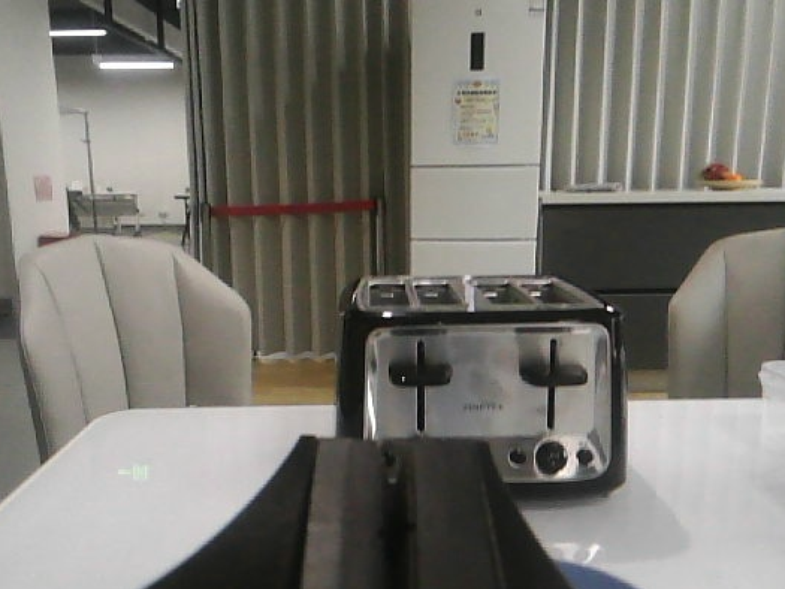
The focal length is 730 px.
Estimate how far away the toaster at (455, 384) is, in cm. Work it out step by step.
Actual span ≈ 25.2 cm
Edges: (338, 384), (625, 384)
Span in pixels = 625 − 338 = 287 px
Distance = focal length × actual span ÷ span in pixels = 730 × 25.2 ÷ 287 = 64.1 cm
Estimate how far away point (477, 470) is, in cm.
10.8
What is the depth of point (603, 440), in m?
0.65
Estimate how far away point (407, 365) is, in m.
0.63
